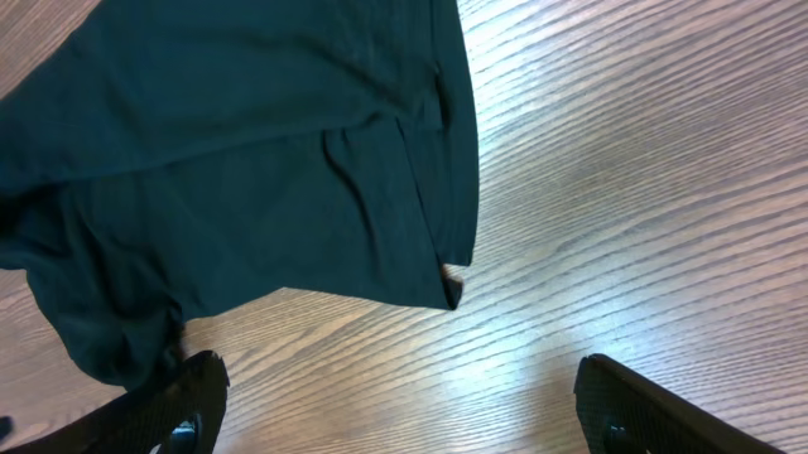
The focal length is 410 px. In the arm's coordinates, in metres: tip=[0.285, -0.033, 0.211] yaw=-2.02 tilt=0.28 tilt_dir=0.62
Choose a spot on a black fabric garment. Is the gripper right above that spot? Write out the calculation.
Black fabric garment: pixel (240, 133)
Going straight down, the gripper lands at: (477, 188)
Error right in the picture ≈ -0.194 m
Error up in the picture ≈ 0.035 m
Picture right, in the arm's axes = (cos(yaw), sin(yaw)) = (cos(-2.02), sin(-2.02)) = (-0.434, -0.901)
Picture up, in the arm's axes = (-sin(yaw), cos(yaw)) = (0.901, -0.434)
Move = error right · picture right + error up · picture up = -0.194 · (-0.434, -0.901) + 0.035 · (0.901, -0.434) = (0.116, 0.160) m
Goal = tip + move = (0.285, -0.033) + (0.116, 0.160) = (0.401, 0.127) m
Length of the move = √(0.116² + 0.160²) = 0.198 m
Lined up (within 0.02 m)? 0.198 ≥ 0.02, so no
